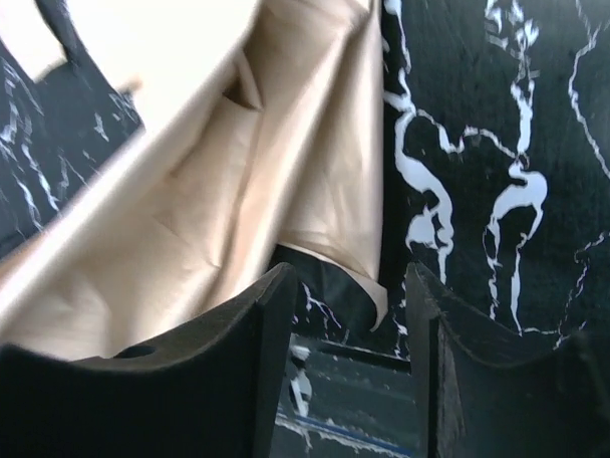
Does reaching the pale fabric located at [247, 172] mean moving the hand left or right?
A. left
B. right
A. left
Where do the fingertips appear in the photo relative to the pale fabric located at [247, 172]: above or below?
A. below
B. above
A. below
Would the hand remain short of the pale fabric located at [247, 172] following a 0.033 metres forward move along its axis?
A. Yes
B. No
A. Yes
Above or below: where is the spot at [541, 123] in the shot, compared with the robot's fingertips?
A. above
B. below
A. above
